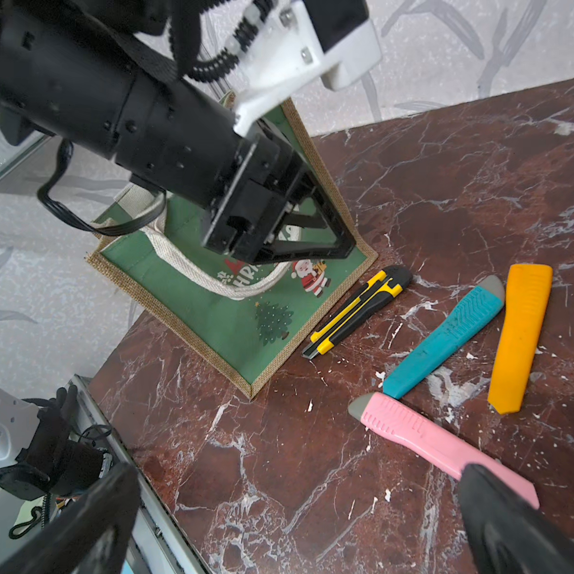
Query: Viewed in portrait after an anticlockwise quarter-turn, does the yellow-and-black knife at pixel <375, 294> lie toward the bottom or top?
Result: top
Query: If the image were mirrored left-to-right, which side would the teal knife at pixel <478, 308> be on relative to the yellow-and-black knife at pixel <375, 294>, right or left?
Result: left
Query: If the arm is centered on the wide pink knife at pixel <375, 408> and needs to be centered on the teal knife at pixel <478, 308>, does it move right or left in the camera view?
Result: right
